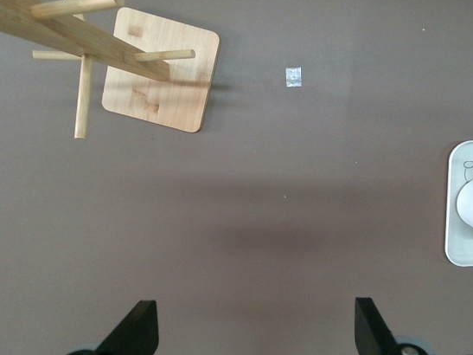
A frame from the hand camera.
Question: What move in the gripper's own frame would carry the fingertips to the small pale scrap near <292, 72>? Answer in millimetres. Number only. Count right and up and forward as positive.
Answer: (+31, +200, +389)

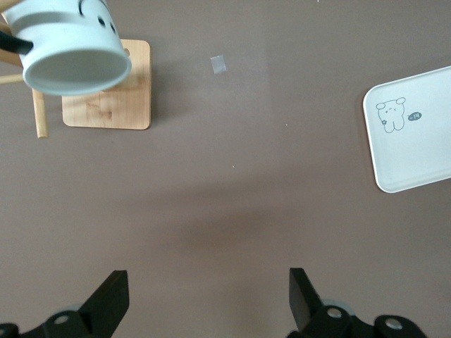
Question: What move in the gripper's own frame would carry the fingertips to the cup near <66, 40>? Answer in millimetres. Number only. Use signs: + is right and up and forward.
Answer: (-121, +164, +70)

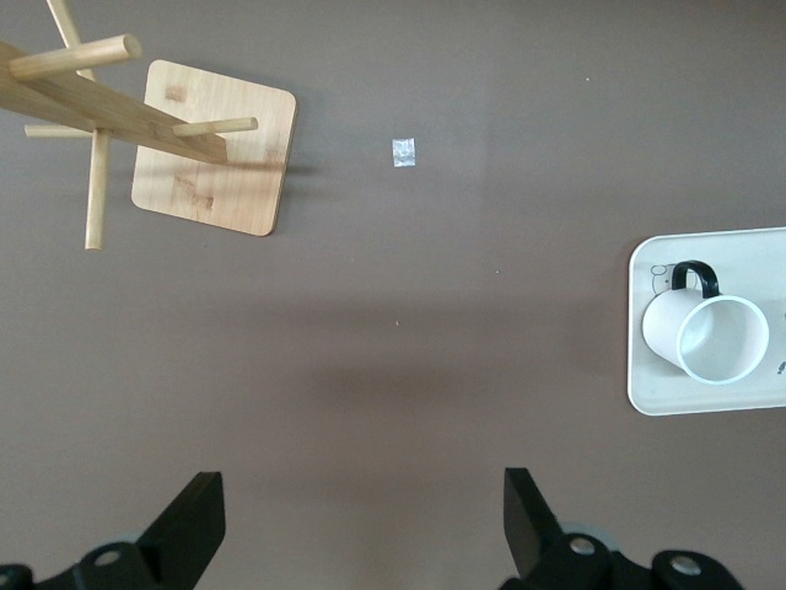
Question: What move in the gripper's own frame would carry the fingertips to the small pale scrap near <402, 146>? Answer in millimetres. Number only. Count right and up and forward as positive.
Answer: (+16, +201, +386)

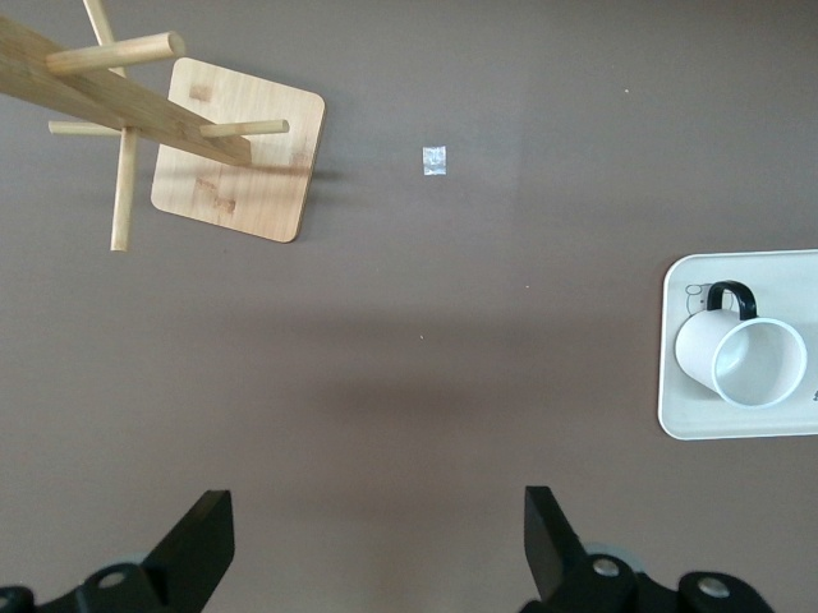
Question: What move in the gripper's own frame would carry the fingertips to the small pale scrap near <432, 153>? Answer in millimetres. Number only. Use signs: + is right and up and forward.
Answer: (+31, +200, +389)

